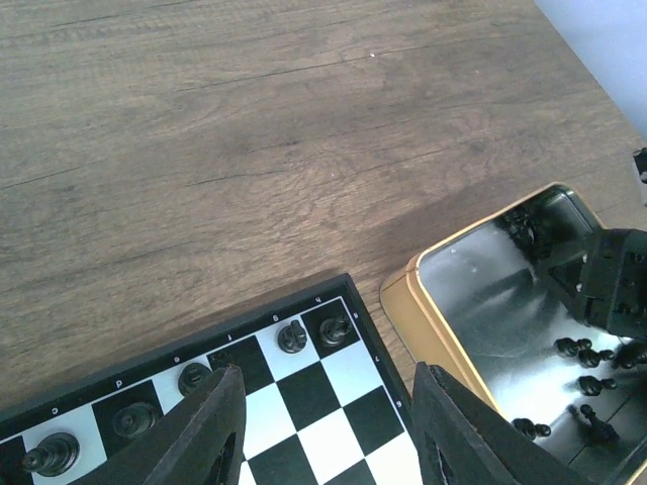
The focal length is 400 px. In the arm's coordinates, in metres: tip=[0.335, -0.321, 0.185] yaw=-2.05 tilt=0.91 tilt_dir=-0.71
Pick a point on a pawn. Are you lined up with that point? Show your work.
Pawn: at (603, 433)
Going straight down, the gripper lands at: (254, 416)
Gap right in the image ≈ 0.253 m
Gap up in the image ≈ -0.012 m
Image right, in the arm's axes = (cos(yaw), sin(yaw)) = (cos(-2.05), sin(-2.05)) = (-0.461, -0.887)
Image up, in the arm's axes = (-sin(yaw), cos(yaw)) = (0.887, -0.461)
Move = gap right * image right + gap up * image up = 0.253 * (-0.461, -0.887) + (-0.012) * (0.887, -0.461) = (-0.127, -0.219) m
New position = tip + move = (0.335, -0.321) + (-0.127, -0.219) = (0.208, -0.540) m
Length of the move = sqrt((-0.127)^2 + (-0.219)^2) = 0.253 m
Lined up (within 0.02 m)? 0.253 >= 0.02, so no
